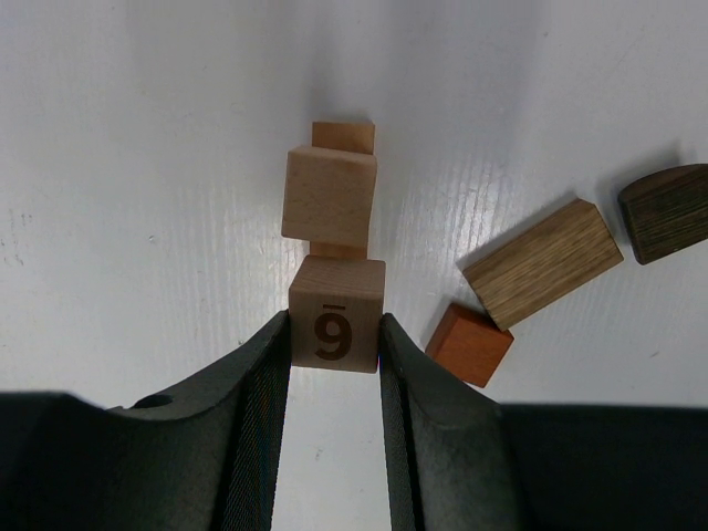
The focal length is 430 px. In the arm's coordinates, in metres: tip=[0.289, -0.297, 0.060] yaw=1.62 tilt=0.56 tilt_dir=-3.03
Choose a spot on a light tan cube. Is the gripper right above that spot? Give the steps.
Light tan cube: pixel (335, 295)
Going straight down, the gripper lands at: (335, 319)
Error right in the image ≈ 0.002 m
Error up in the image ≈ 0.014 m
Image right, in the arm's axes = (cos(yaw), sin(yaw)) = (cos(1.62), sin(1.62)) = (-0.049, 0.999)
Image up, in the arm's axes = (-sin(yaw), cos(yaw)) = (-0.999, -0.049)
Move = error right × image right + error up × image up = 0.002 × (-0.049, 0.999) + 0.014 × (-0.999, -0.049) = (-0.014, 0.001) m
Goal = tip + move = (0.289, -0.297) + (-0.014, 0.001) = (0.275, -0.296) m
Length of the move = √((-0.014)² + 0.001²) = 0.014 m
Lined up (within 0.02 m)? 0.014 < 0.02, so yes
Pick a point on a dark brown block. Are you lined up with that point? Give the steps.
Dark brown block: pixel (665, 205)
Going straight down, the gripper lands at: (335, 319)
Error right in the image ≈ 0.127 m
Error up in the image ≈ 0.035 m
Image right, in the arm's axes = (cos(yaw), sin(yaw)) = (cos(1.62), sin(1.62)) = (-0.049, 0.999)
Image up, in the arm's axes = (-sin(yaw), cos(yaw)) = (-0.999, -0.049)
Move = error right × image right + error up × image up = 0.127 × (-0.049, 0.999) + 0.035 × (-0.999, -0.049) = (-0.041, 0.125) m
Goal = tip + move = (0.289, -0.297) + (-0.041, 0.125) = (0.248, -0.172) m
Length of the move = √((-0.041)² + 0.125²) = 0.132 m
Lined up (within 0.02 m)? 0.132 ≥ 0.02, so no
